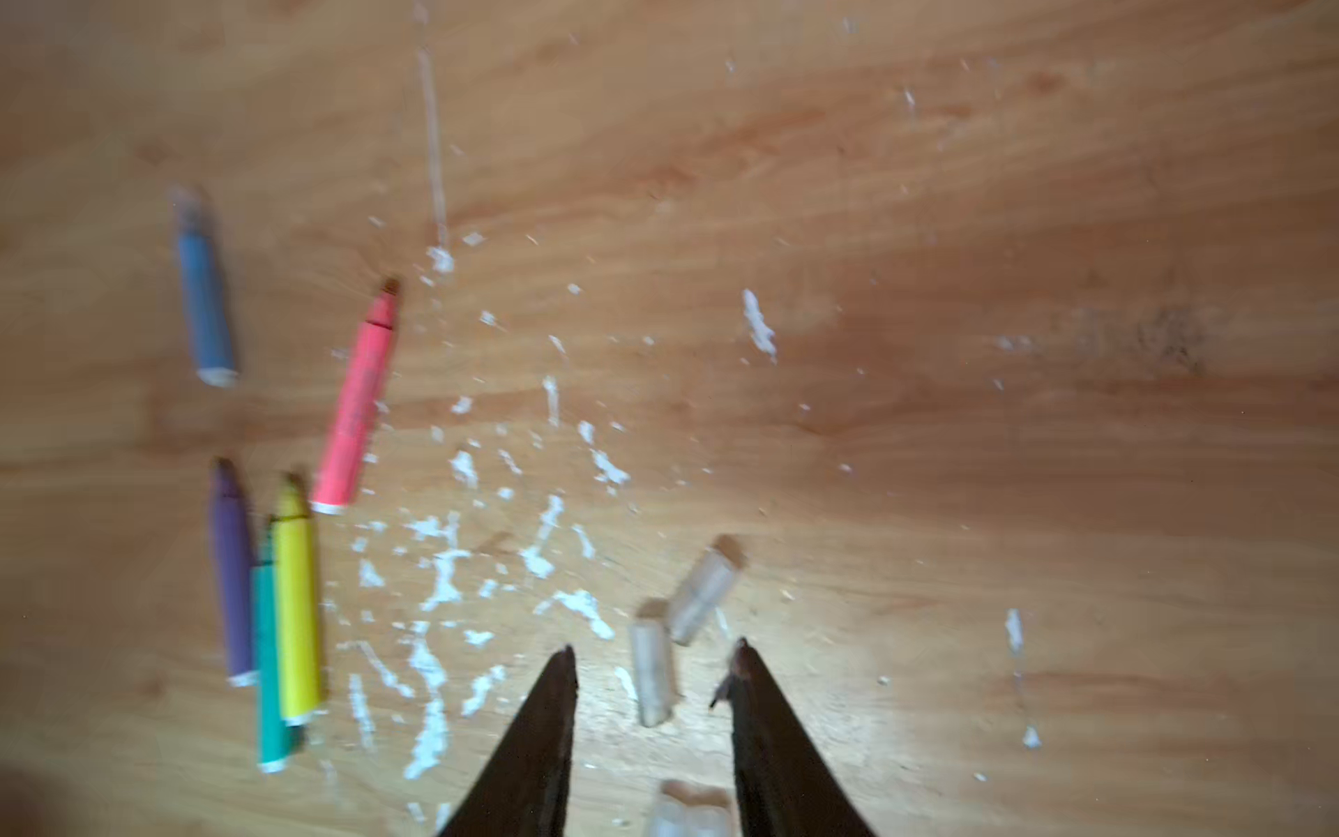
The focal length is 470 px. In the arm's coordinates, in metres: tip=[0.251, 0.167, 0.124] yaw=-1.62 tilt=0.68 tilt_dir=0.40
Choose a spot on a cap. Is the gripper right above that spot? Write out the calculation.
Cap: pixel (651, 680)
Where the gripper would land: (736, 568)
Offset right in the image ≈ -0.037 m
Offset up in the image ≈ -0.045 m
Image right, in the arm's axes = (cos(yaw), sin(yaw)) = (cos(-1.62), sin(-1.62)) = (-0.049, -0.999)
Image up, in the arm's axes = (-sin(yaw), cos(yaw)) = (0.999, -0.049)
Move = offset right × image right + offset up × image up = -0.037 × (-0.049, -0.999) + (-0.045) × (0.999, -0.049) = (-0.043, 0.039) m
Goal = tip + move = (0.251, 0.167) + (-0.043, 0.039) = (0.208, 0.206) m
Length of the move = √((-0.043)² + 0.039²) = 0.058 m
Lined up (within 0.02 m)? 0.058 ≥ 0.02, so no
